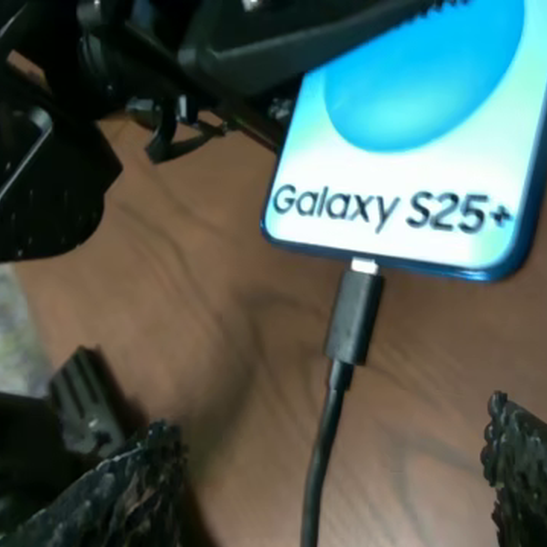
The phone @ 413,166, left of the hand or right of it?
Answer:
right
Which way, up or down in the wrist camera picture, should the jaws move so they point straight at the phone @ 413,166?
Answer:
up
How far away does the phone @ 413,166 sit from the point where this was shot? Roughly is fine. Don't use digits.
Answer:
five inches
